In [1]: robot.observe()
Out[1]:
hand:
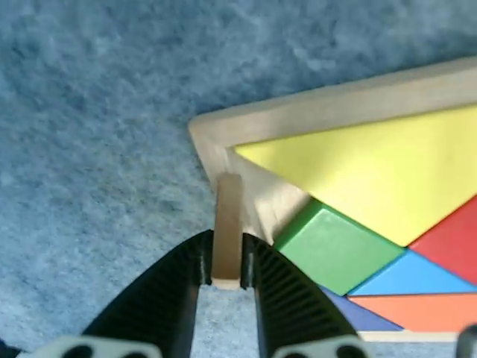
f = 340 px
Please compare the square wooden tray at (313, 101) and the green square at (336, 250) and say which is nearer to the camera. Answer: square wooden tray
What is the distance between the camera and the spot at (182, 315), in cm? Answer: 8.5
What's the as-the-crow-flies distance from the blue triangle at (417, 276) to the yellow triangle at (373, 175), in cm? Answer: 4.9
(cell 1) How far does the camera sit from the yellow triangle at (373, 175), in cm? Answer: 10.3
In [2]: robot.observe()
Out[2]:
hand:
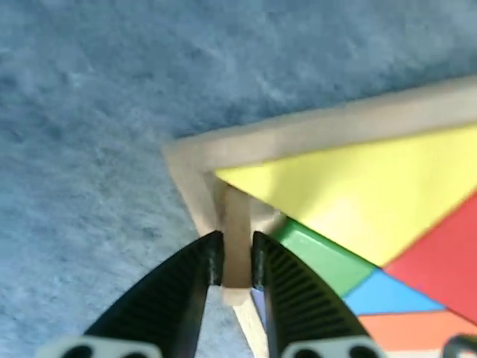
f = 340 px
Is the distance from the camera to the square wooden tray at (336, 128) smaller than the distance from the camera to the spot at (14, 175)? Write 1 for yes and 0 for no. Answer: 1
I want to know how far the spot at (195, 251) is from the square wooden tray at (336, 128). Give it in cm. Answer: 5.8
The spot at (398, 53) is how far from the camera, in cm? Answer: 9.3
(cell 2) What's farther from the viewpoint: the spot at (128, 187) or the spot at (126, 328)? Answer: spot at (128, 187)
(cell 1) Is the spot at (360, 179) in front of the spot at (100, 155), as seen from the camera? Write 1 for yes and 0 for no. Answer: 1
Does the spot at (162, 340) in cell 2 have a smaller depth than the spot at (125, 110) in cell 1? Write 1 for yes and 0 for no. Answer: 1
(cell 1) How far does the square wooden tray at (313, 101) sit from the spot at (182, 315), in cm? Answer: 6.7
